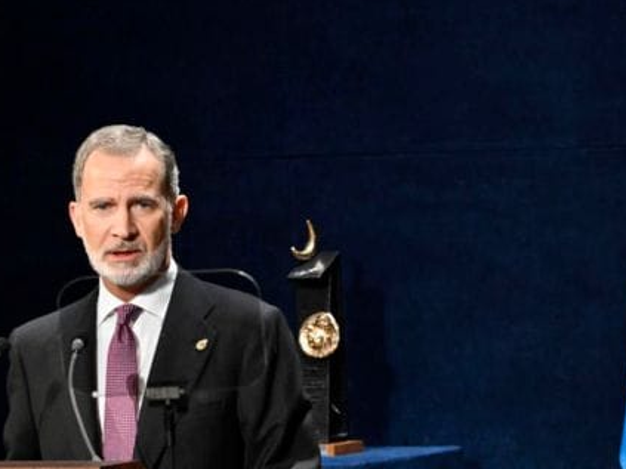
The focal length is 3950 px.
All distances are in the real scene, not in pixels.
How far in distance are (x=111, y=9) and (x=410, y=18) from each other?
87cm

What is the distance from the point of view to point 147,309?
588 centimetres

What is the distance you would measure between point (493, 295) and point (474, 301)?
0.18 feet

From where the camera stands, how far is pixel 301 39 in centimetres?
1007

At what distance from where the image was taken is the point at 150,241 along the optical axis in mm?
5835

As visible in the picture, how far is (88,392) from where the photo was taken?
19.1 feet

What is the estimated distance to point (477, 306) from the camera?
9795 millimetres

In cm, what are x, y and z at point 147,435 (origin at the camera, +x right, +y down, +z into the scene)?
(-24, 29, 564)

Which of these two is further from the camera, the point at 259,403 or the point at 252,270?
the point at 252,270

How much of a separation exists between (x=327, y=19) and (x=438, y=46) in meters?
0.33

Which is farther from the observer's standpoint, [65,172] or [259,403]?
[65,172]

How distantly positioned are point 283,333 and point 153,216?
0.32 m

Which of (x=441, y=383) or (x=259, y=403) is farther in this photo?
(x=441, y=383)

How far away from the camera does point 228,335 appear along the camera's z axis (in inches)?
233

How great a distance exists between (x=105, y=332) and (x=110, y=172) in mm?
258

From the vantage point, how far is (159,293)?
5915 mm

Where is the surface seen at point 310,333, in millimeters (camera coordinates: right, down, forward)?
(-7, 226, 9017)

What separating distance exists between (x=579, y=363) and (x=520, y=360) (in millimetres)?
163

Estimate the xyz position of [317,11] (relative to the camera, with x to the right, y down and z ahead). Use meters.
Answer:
(0.01, -0.57, 10.06)

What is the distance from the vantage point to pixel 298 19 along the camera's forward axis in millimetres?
10080

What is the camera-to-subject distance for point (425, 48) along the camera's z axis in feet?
32.4
